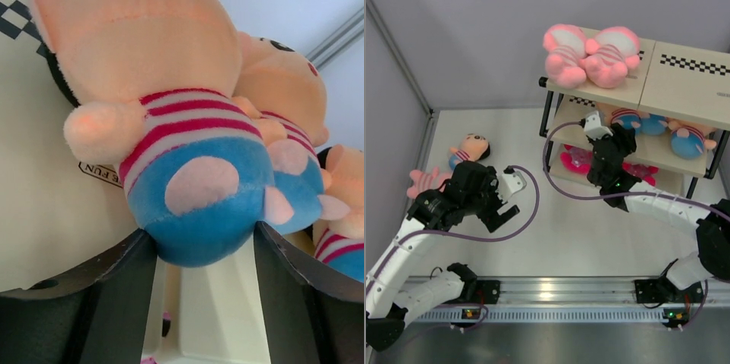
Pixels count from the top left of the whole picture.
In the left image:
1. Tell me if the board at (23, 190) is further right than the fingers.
No
